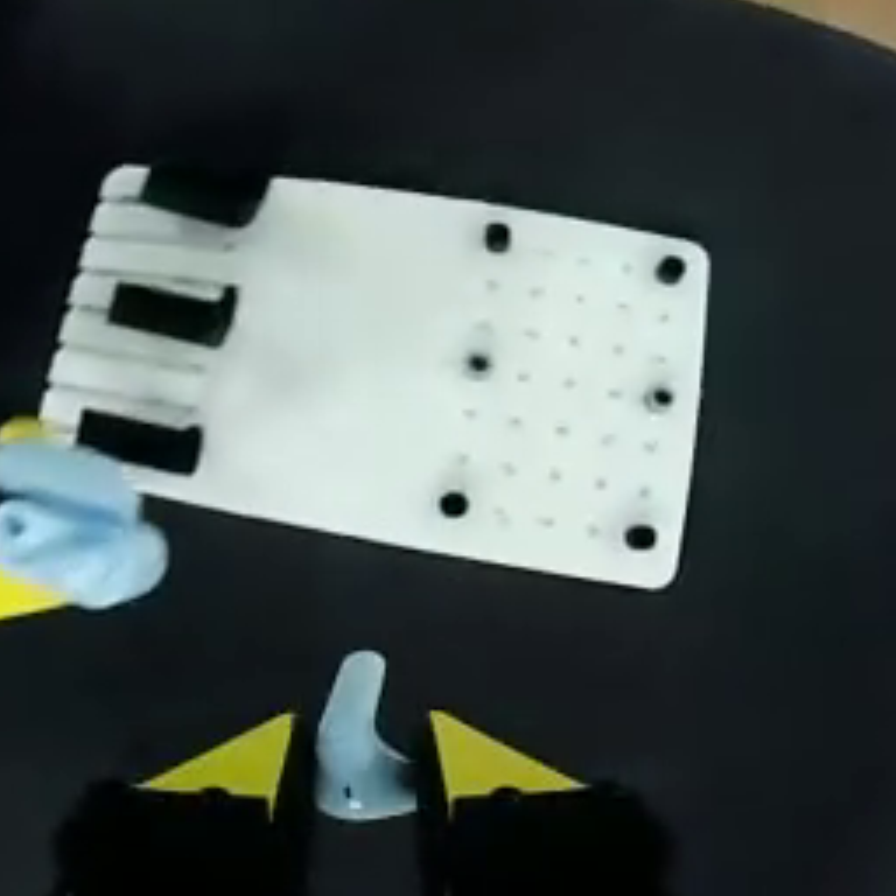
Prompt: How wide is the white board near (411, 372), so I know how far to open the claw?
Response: 15.7 centimeters

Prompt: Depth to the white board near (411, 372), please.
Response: 31.6 centimeters

